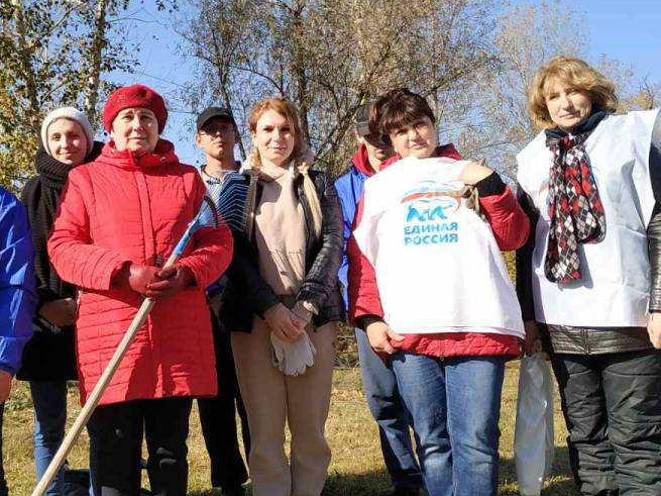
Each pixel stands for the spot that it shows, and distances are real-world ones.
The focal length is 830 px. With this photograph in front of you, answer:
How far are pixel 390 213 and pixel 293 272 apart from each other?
528 mm

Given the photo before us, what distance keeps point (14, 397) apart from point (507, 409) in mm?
5522

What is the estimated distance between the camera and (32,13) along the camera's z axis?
12.9 metres

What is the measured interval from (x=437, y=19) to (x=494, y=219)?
53.2 feet

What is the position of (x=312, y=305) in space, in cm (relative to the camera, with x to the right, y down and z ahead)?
(-9, 26, 377)

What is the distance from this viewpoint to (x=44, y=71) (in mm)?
12934

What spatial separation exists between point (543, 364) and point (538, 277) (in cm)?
44

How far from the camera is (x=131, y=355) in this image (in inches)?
131

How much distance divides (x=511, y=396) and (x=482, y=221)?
5966mm

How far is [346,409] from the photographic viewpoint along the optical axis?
8.57 meters

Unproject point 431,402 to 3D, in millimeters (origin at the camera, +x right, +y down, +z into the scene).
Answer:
(444, 690, 3844)

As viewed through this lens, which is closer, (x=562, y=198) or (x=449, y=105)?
(x=562, y=198)

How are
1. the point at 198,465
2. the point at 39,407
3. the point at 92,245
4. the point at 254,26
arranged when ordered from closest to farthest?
1. the point at 92,245
2. the point at 39,407
3. the point at 198,465
4. the point at 254,26

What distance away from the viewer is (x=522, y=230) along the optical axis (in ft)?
12.6

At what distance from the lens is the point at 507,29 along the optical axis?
108ft

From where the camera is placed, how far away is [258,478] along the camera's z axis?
152 inches

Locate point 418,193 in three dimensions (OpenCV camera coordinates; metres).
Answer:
(0.39, -0.25, 3.86)

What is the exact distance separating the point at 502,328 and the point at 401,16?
15.5 m

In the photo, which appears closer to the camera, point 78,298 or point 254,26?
point 78,298

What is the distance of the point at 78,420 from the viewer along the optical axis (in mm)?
2995

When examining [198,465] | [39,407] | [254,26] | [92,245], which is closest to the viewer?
[92,245]

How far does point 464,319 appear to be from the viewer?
369 centimetres

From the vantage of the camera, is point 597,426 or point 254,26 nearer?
point 597,426
